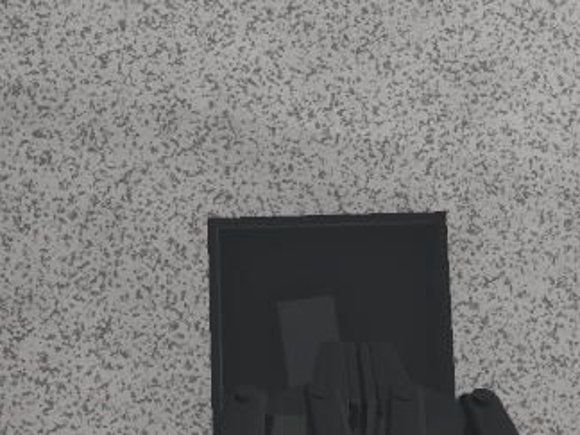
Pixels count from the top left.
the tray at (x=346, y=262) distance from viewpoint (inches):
13.9
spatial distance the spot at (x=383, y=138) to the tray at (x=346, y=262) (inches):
2.7
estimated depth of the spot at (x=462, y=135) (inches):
14.4
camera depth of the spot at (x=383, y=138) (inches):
14.4
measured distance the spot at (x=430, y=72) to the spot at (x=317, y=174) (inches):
3.3
